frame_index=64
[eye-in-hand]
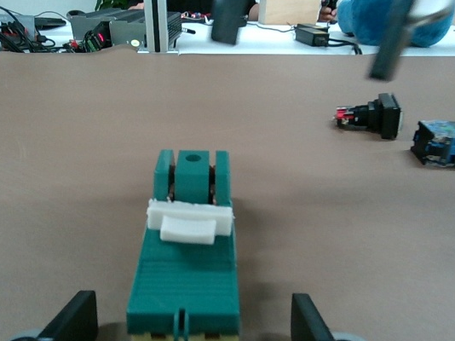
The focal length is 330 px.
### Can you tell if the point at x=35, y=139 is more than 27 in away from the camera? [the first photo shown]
No.

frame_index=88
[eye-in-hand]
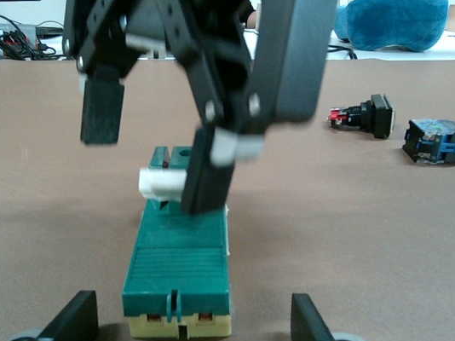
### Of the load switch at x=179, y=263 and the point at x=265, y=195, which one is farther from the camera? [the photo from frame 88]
The point at x=265, y=195.

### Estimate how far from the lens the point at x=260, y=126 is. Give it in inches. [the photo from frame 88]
4.6 in.

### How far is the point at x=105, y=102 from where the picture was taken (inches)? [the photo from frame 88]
7.3 in.

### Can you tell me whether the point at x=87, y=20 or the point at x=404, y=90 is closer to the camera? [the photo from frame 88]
The point at x=87, y=20.

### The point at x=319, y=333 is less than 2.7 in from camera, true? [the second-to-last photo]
No.

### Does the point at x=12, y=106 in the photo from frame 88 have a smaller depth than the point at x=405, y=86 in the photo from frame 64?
Yes.

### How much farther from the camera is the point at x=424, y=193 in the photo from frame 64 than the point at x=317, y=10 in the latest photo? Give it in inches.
5.8 in.

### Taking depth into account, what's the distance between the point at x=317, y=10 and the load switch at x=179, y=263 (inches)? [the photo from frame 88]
4.2 in.

